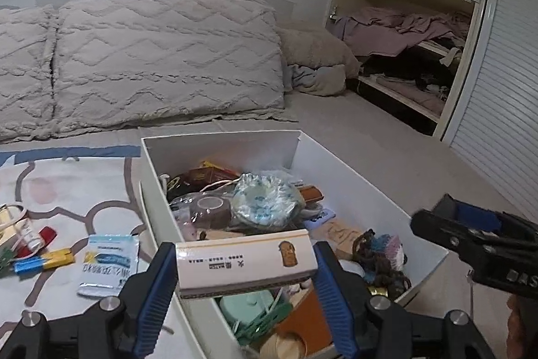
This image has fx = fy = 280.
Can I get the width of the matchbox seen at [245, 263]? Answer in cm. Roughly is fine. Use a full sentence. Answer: A gripper closing on the matchbox seen at [245, 263] needs an opening of about 2 centimetres.
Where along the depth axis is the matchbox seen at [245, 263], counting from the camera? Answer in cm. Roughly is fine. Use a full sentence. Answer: The range from the camera to the matchbox seen at [245, 263] is 10 centimetres.
